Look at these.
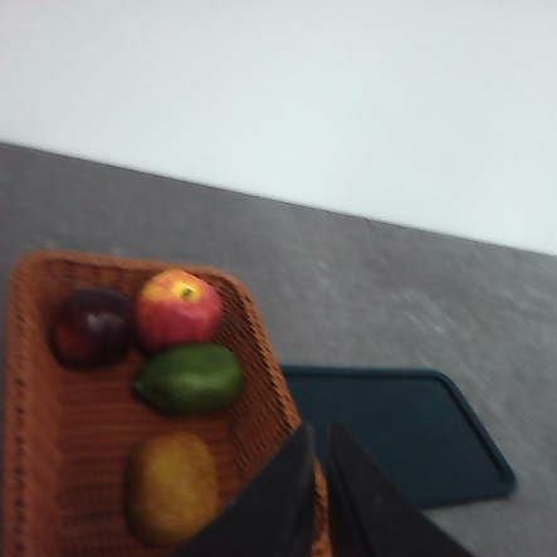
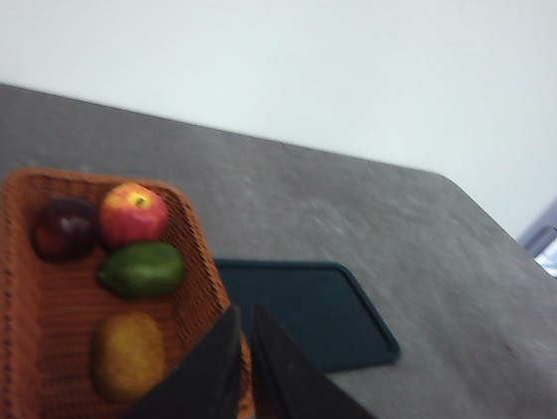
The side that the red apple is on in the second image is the left.
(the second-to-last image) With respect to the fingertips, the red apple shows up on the left side of the frame.
